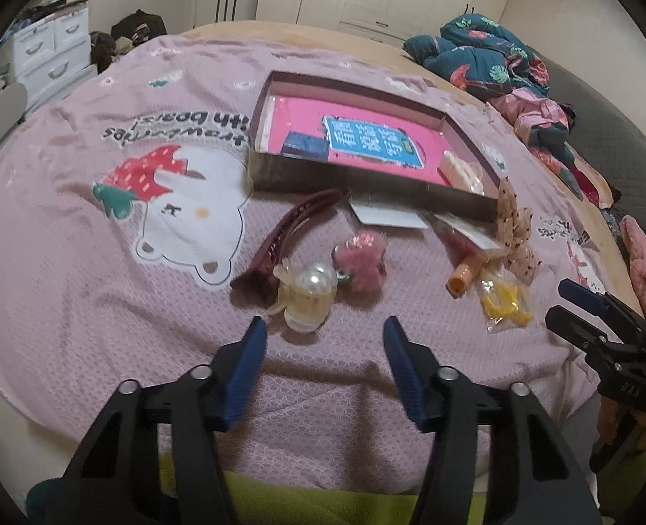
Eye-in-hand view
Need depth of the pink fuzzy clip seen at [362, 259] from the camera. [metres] 0.156 metres
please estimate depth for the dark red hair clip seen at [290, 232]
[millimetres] 168 millimetres
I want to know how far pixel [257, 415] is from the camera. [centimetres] 11.9 centimetres
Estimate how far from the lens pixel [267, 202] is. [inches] 7.9 inches
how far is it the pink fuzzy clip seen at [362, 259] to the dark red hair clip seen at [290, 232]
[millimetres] 50 millimetres
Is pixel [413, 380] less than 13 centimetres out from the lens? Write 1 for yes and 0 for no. 1
